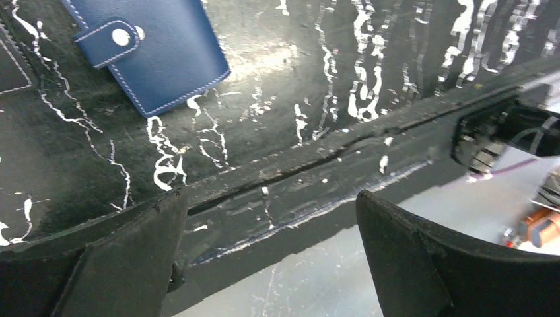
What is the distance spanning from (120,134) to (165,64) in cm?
7.0

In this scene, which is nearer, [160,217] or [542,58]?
[160,217]

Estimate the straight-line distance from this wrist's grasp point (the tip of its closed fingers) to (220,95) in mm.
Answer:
124

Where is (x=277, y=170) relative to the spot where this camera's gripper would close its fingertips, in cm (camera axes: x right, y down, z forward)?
(0.5, -0.8, 15.6)

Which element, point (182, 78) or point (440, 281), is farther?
point (182, 78)

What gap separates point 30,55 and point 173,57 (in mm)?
87

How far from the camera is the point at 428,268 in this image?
0.082 meters

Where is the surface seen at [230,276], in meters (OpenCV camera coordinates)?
(-0.053, 0.138, 0.341)

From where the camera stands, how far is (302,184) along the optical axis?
32.9 centimetres

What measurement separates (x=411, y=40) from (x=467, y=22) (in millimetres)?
85

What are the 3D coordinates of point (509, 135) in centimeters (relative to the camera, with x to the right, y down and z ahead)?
(34.1, -3.8, 40.9)

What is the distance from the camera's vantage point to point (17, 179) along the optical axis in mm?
204

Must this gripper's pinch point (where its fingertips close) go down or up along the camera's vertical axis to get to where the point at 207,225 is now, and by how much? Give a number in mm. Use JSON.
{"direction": "down", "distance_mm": 49}

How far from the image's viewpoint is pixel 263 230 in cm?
33.3

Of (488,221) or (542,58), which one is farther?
(488,221)

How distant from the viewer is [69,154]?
212 millimetres

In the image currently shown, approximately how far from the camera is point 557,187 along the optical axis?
630 millimetres

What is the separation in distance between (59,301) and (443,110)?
0.427m

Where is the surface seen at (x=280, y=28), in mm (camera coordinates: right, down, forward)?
(5, -110, 236)

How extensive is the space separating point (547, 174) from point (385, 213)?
2.450 ft

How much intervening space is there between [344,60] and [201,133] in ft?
0.500

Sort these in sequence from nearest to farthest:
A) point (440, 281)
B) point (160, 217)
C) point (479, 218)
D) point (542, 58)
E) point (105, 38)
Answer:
point (440, 281), point (160, 217), point (105, 38), point (542, 58), point (479, 218)

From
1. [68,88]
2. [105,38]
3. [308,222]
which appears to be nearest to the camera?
[105,38]

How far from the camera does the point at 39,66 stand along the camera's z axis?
0.597ft

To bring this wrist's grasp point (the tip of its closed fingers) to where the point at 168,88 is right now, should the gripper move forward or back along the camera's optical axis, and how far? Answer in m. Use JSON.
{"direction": "forward", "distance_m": 0.050}

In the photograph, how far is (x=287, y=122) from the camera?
28.0 cm

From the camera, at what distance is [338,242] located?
0.402 m
